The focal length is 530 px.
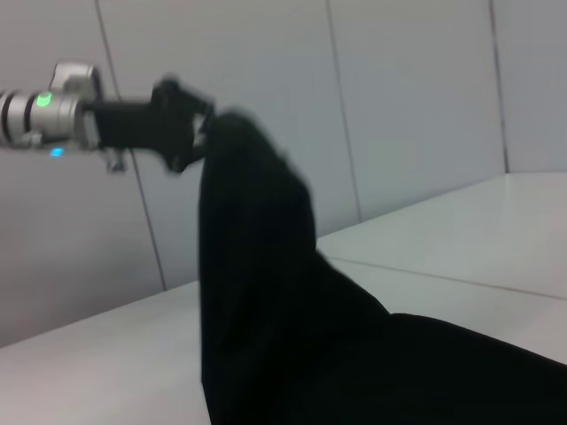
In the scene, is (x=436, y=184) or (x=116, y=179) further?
(x=436, y=184)

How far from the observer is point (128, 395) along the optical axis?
49.1cm

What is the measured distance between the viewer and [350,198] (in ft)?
3.432

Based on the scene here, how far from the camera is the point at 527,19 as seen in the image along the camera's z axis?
110.4 centimetres

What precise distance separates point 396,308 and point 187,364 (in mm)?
221

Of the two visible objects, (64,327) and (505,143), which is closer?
(64,327)

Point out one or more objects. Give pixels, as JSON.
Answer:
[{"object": "shirt", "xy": [266, 300]}]

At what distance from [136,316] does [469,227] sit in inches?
20.07

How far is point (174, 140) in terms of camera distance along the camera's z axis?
53.2cm

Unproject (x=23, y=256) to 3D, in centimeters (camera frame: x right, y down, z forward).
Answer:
(-37.3, 6.0, 76.1)

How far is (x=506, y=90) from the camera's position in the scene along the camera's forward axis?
1.180m

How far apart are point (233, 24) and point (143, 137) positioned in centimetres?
42.6

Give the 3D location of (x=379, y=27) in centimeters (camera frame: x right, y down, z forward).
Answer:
(17.3, -35.7, 103.5)

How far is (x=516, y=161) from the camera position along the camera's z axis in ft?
3.955

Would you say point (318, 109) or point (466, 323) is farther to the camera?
point (318, 109)

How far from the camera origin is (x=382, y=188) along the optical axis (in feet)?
3.551

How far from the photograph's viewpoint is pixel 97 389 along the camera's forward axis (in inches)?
20.33

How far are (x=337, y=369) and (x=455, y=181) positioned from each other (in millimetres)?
847
